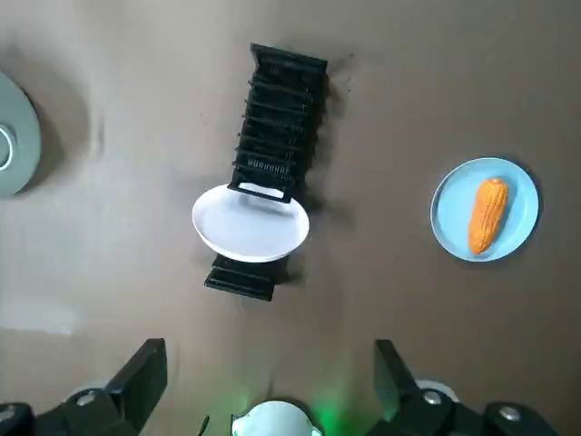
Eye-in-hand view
### Please estimate the fingertips' distance from the white plate at (251, 229).
[A] 41.7cm [B] 80.7cm
A

